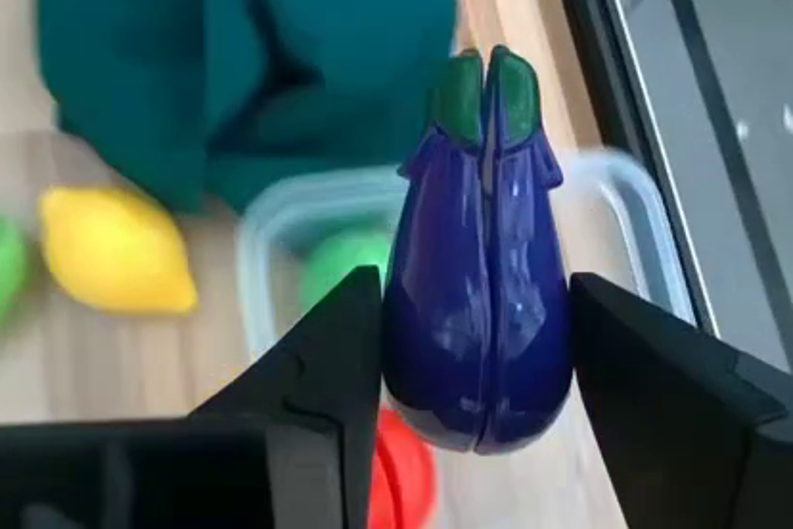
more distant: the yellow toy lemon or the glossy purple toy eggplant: the yellow toy lemon
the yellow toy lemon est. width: 1.9 inches
